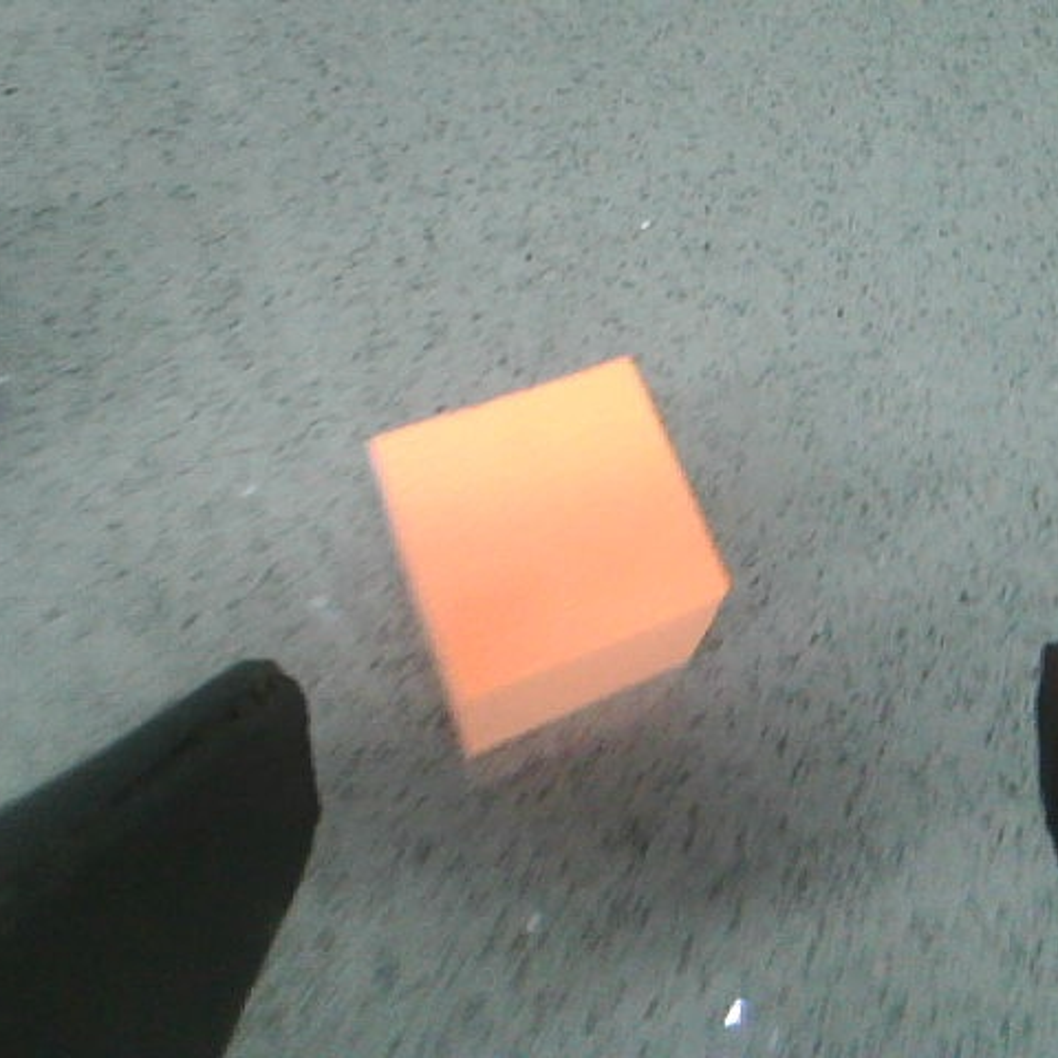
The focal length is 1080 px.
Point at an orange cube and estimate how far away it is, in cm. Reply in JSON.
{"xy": [560, 556], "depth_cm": 22.1}
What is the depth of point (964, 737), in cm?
28.1
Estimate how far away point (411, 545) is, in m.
0.217
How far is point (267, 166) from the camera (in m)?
0.319
